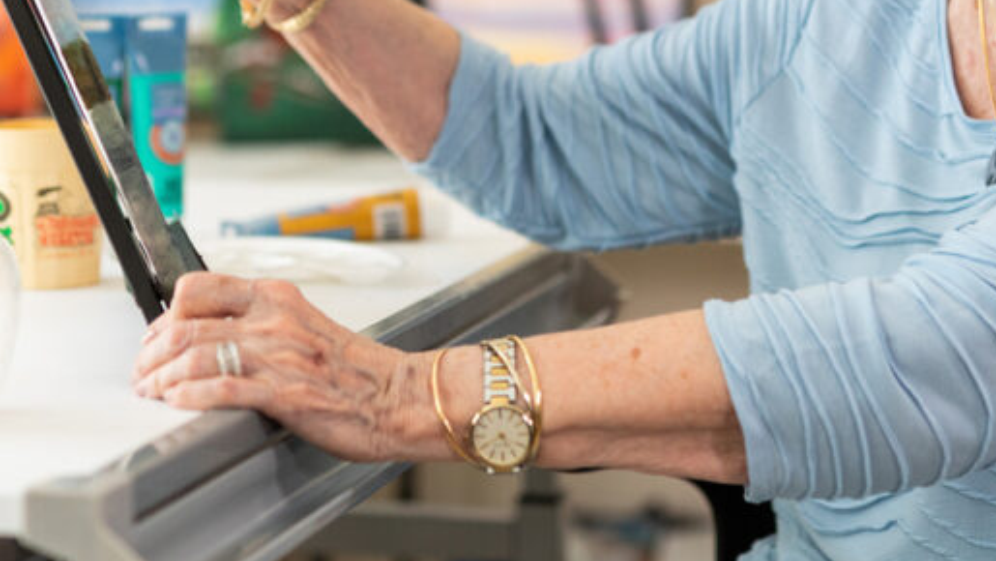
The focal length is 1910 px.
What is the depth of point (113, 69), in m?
1.39
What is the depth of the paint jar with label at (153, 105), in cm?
140.4
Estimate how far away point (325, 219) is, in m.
1.52
